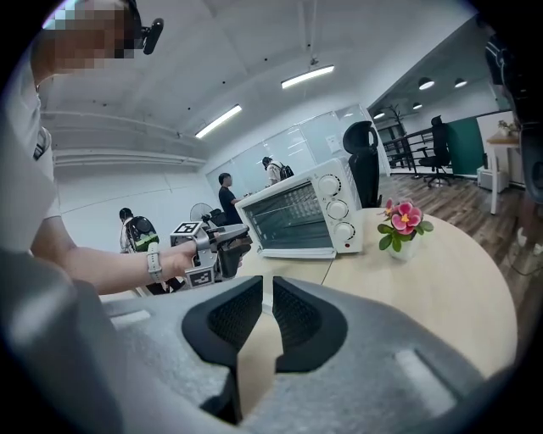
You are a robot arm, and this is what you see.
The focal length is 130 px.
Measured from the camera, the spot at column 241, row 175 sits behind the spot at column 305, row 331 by 3.8 m.
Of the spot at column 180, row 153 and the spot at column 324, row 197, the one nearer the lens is the spot at column 324, row 197.
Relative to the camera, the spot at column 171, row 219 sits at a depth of 2.7 m.
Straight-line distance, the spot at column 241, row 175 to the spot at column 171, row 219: 2.3 m.
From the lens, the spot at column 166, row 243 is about 2.3 m away.
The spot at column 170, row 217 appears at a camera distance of 2.7 m.
